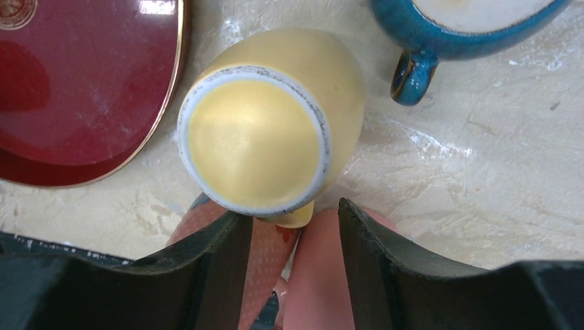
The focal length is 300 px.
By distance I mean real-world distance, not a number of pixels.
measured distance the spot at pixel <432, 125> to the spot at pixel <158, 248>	10.1 in.
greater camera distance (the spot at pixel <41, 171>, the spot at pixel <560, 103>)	The spot at pixel <41, 171>.
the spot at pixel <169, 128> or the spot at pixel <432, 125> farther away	The spot at pixel <169, 128>.
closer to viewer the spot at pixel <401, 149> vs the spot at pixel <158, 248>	The spot at pixel <401, 149>.
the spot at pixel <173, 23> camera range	7.4 in.
